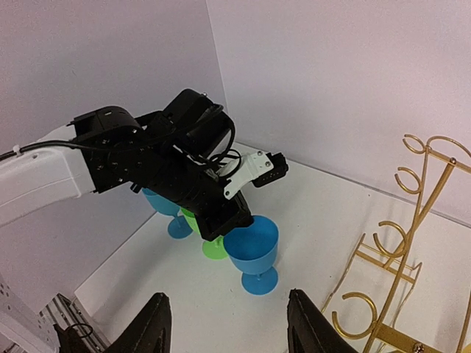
Say the depth of the rack at <401, 272>. Measure in meters.
0.156 m
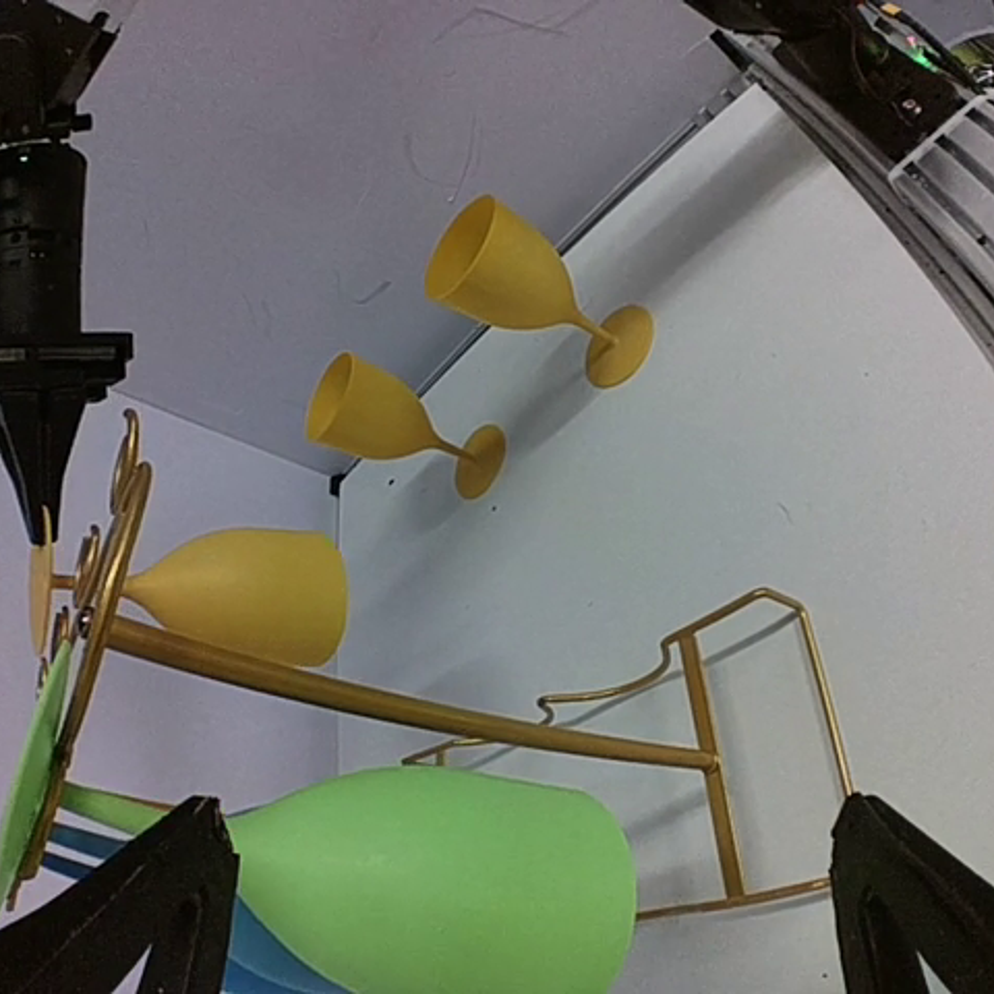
Say the depth of the green bowl at <435, 881>. Measure in meters.
0.164 m
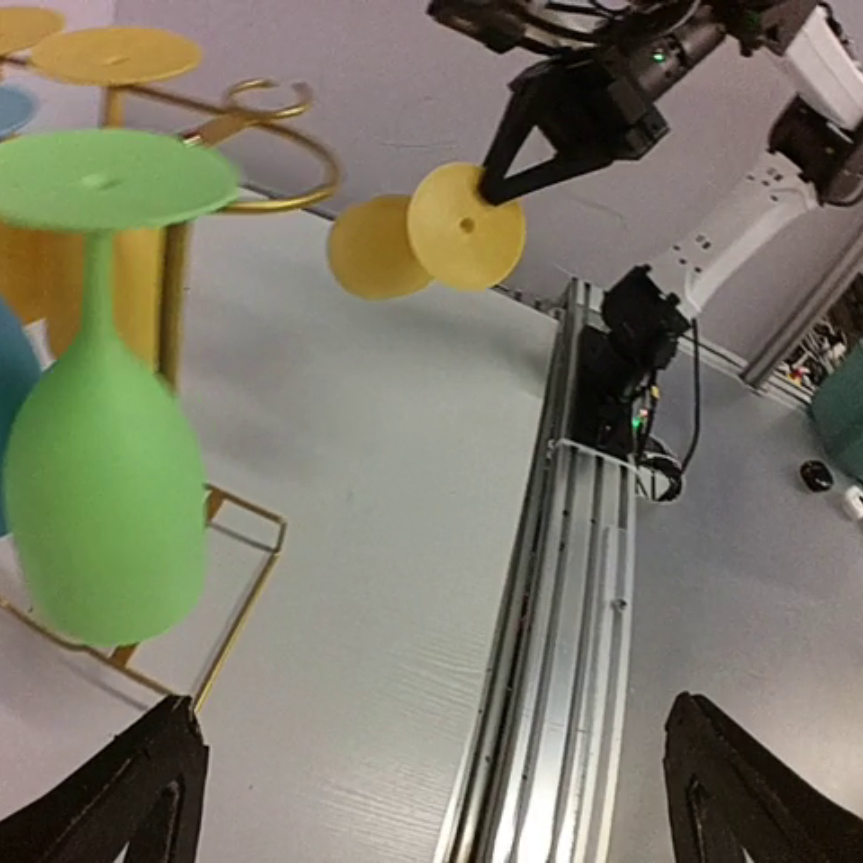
Say the depth of the aluminium rail at <574, 630>. Measure in meters.
0.478 m
